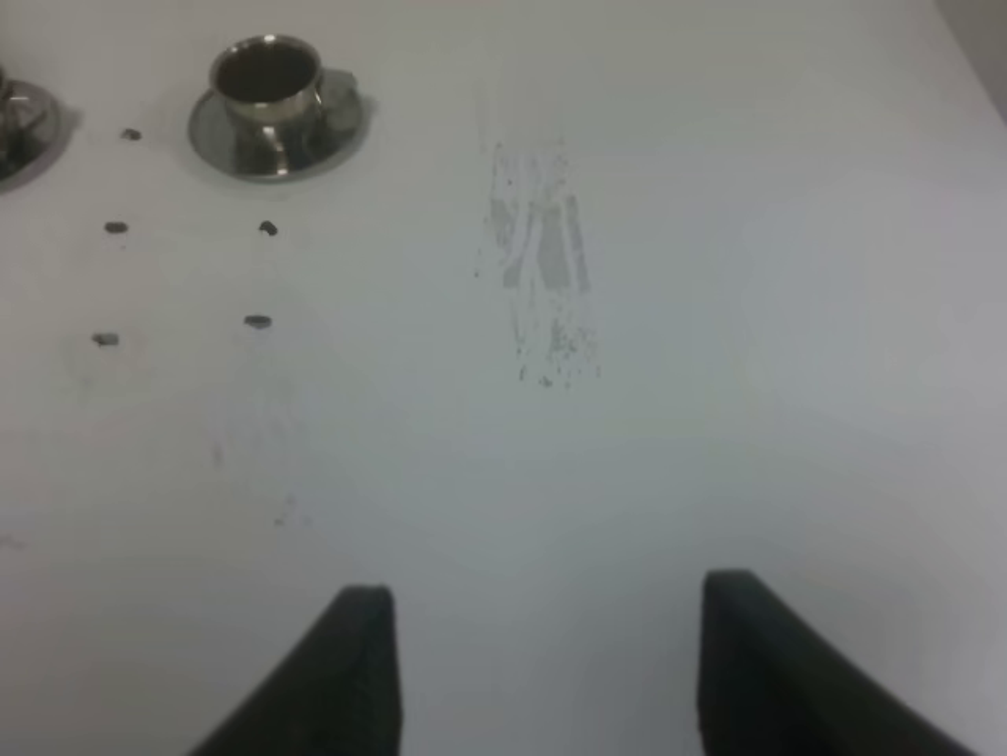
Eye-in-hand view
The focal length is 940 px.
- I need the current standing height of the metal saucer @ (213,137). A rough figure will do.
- 0.02 m
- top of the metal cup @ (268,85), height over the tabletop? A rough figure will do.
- 0.04 m
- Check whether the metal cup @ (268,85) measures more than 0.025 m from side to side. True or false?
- true
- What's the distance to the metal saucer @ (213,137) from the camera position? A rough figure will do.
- 0.52 m
